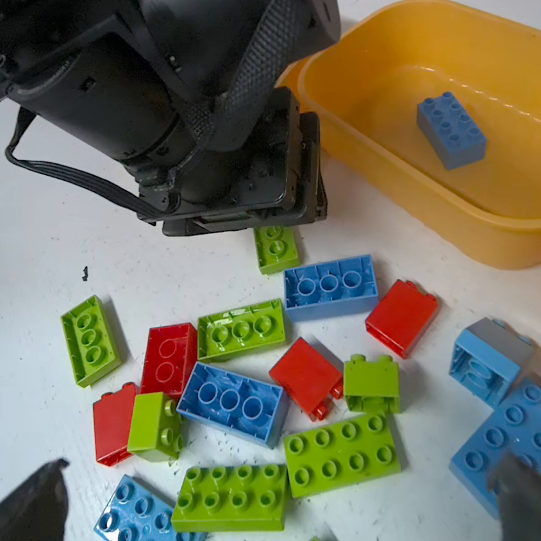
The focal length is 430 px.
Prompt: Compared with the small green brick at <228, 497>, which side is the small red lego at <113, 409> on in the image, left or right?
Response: Left

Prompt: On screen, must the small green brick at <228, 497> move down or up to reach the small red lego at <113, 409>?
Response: Up

